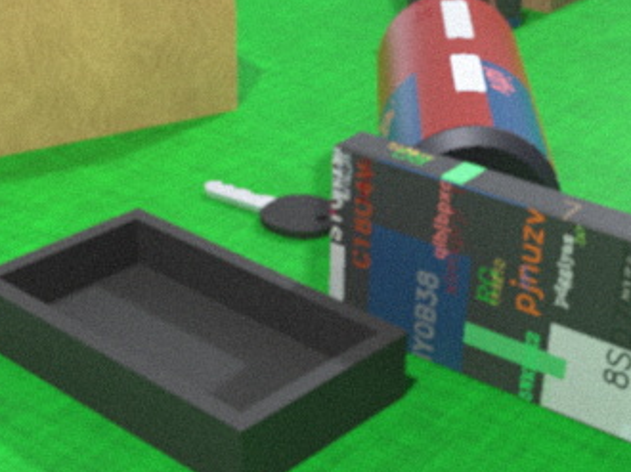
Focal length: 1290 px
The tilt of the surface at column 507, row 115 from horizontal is 21°.
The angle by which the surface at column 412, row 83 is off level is 40°.
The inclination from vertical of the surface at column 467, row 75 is 89°.
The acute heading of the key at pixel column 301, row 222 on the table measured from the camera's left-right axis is 35°.
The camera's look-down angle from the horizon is 27°.
